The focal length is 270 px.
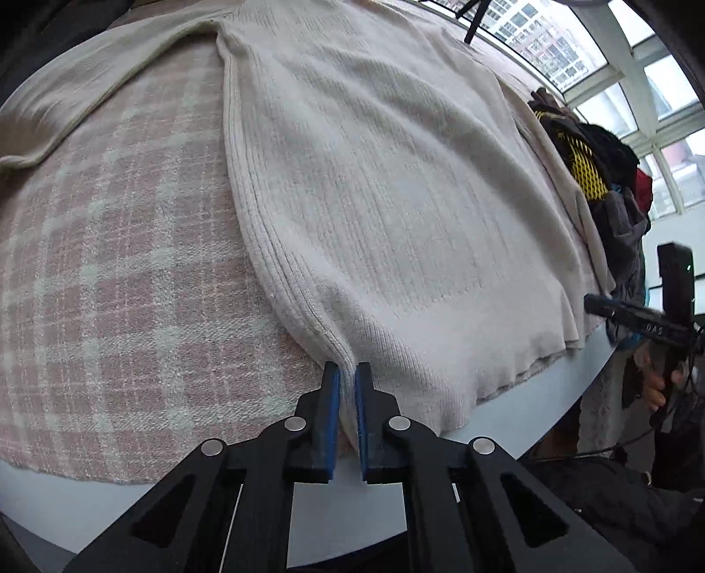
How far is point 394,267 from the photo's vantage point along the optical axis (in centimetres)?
13.7

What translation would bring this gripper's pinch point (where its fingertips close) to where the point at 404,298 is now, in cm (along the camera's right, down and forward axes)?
(2.7, -3.4, 0.6)

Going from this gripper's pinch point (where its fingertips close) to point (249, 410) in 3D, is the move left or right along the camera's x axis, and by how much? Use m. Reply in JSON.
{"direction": "left", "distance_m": 0.044}

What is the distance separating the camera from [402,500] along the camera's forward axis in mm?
122

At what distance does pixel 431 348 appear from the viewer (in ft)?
0.429

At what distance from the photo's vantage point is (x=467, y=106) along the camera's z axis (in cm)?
20.4

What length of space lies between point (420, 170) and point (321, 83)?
91 millimetres

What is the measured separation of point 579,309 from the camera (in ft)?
0.672

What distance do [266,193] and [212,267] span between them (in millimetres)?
43

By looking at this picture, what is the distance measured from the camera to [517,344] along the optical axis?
16.2 cm

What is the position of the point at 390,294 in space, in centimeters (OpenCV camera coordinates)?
(1.9, -0.1, 13.3)

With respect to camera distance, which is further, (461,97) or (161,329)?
(461,97)

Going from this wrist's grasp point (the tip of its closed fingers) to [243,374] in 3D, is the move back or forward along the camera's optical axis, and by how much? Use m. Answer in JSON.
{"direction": "back", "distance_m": 0.023}

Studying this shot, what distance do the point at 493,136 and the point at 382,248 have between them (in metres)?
0.154

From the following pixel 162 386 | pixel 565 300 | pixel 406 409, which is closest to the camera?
pixel 162 386

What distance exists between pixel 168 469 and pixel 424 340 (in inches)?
5.56

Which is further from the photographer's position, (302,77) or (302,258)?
(302,77)

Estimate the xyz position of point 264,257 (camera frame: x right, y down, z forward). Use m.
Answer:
(-0.037, -0.017, 0.109)

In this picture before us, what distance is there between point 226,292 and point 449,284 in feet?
0.390

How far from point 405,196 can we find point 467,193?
0.056 m

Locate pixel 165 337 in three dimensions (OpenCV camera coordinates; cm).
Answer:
(-8.2, 1.8, 9.7)

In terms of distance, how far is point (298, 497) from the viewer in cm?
10.5

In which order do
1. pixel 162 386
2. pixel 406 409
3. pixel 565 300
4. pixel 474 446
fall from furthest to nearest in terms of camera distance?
pixel 565 300 → pixel 406 409 → pixel 162 386 → pixel 474 446

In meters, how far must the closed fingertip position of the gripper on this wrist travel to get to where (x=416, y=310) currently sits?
0.044

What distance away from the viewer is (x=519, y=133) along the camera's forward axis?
249 mm

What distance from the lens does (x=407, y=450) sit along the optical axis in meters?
0.066
